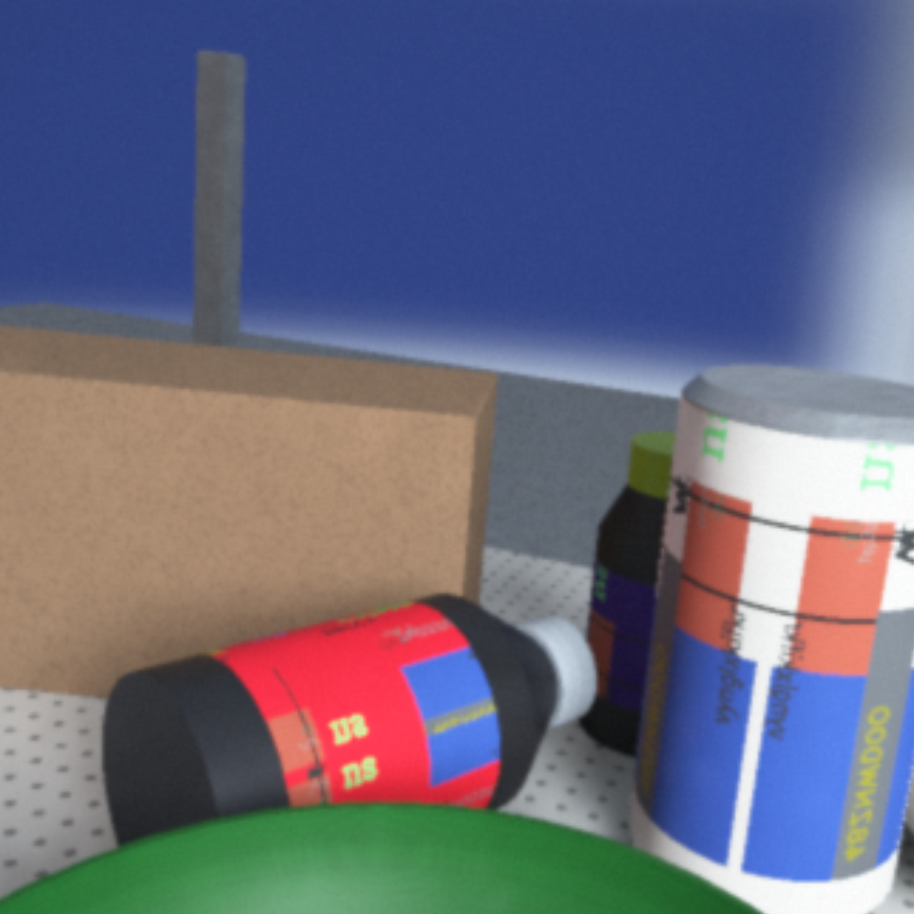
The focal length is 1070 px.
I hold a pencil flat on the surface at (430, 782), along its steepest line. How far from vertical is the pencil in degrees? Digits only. 4
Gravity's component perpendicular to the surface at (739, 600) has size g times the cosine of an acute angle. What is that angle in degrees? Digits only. 90
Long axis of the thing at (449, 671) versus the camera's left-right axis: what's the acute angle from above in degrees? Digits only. 39
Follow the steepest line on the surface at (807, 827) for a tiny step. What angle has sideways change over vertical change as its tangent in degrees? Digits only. 0
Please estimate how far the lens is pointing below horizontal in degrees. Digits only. 15
